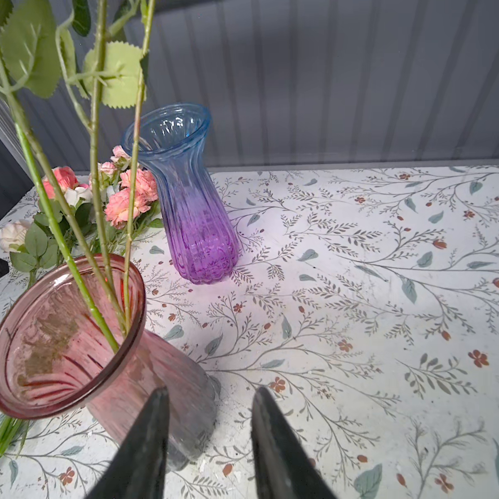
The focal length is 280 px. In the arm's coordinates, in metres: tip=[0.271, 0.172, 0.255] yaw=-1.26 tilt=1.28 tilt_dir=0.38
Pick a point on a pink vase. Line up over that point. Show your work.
Pink vase: at (55, 369)
Spot straight below the gripper: (264, 497)
Gap right in the picture ~ -0.119 m
Gap up in the picture ~ 0.048 m
Picture right, in the arm's axes = (cos(yaw), sin(yaw)) = (cos(-1.26), sin(-1.26)) = (0.306, -0.952)
Picture up, in the arm's axes = (-sin(yaw), cos(yaw)) = (0.952, 0.306)
Move = gap right * picture right + gap up * picture up = -0.119 * (0.306, -0.952) + 0.048 * (0.952, 0.306) = (0.009, 0.128) m
Goal = tip + move = (0.271, 0.172) + (0.009, 0.128) = (0.280, 0.300) m
Length of the move = sqrt(0.009**2 + 0.128**2) = 0.128 m
Lined up already (within 0.02 m)? 0.128 >= 0.02, so no
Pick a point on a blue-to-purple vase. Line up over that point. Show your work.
Blue-to-purple vase: at (174, 129)
Spot straight below the gripper: (264, 497)
Gap right in the picture ~ -0.048 m
Gap up in the picture ~ 0.296 m
Picture right, in the arm's axes = (cos(yaw), sin(yaw)) = (cos(-1.26), sin(-1.26)) = (0.306, -0.952)
Picture up, in the arm's axes = (-sin(yaw), cos(yaw)) = (0.952, 0.306)
Move = gap right * picture right + gap up * picture up = -0.048 * (0.306, -0.952) + 0.296 * (0.952, 0.306) = (0.267, 0.136) m
Goal = tip + move = (0.271, 0.172) + (0.267, 0.136) = (0.538, 0.308) m
Length of the move = sqrt(0.267**2 + 0.136**2) = 0.300 m
Lined up already (within 0.02 m)? 0.300 >= 0.02, so no
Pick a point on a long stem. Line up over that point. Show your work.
Long stem: at (140, 92)
Spot straight below the gripper: (264, 497)
Gap right in the picture ~ -0.024 m
Gap up in the picture ~ 0.131 m
Picture right, in the arm's axes = (cos(yaw), sin(yaw)) = (cos(-1.26), sin(-1.26)) = (0.306, -0.952)
Picture up, in the arm's axes = (-sin(yaw), cos(yaw)) = (0.952, 0.306)
Move = gap right * picture right + gap up * picture up = -0.024 * (0.306, -0.952) + 0.131 * (0.952, 0.306) = (0.117, 0.063) m
Goal = tip + move = (0.271, 0.172) + (0.117, 0.063) = (0.388, 0.235) m
Length of the move = sqrt(0.117**2 + 0.063**2) = 0.133 m
Lined up already (within 0.02 m)? 0.133 >= 0.02, so no
